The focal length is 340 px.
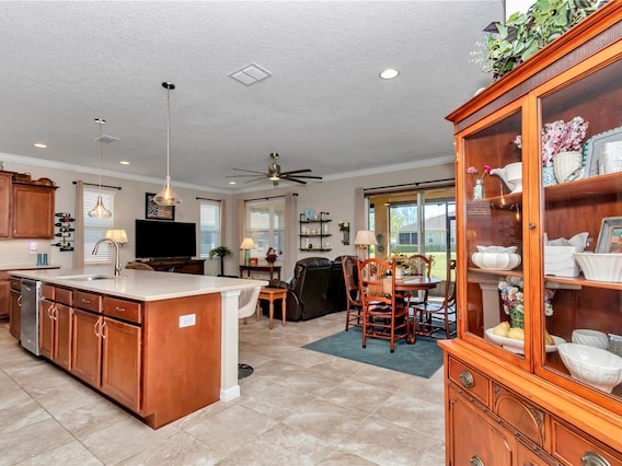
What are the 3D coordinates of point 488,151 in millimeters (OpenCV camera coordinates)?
(775, -355, 1475)

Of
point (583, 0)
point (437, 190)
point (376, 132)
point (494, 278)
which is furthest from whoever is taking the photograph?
point (437, 190)

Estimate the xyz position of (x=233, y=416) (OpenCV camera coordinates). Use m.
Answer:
(-0.57, 1.35, 2.52)

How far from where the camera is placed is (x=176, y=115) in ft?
13.4

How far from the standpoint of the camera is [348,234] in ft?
24.5

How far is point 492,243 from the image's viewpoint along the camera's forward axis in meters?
1.44

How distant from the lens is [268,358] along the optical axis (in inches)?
148

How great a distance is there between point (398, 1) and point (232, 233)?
818 cm

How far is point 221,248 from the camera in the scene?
29.6 ft

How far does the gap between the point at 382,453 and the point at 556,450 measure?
130 cm

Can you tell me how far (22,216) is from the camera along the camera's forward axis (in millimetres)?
5896

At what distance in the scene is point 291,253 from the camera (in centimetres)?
831

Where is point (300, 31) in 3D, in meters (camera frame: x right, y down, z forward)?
(-0.07, -1.46, 2.47)

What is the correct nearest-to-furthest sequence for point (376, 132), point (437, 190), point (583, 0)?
point (583, 0) < point (376, 132) < point (437, 190)

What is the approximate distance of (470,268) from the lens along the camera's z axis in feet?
5.01

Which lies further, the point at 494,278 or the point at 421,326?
the point at 421,326

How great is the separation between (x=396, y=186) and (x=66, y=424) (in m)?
6.04

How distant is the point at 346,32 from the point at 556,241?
2.08 metres

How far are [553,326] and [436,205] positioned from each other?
5.76 meters

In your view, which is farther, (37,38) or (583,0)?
(37,38)

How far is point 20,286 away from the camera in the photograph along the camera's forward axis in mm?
4115

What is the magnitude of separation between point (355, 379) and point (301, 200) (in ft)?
18.5

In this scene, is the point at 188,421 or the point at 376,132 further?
the point at 376,132
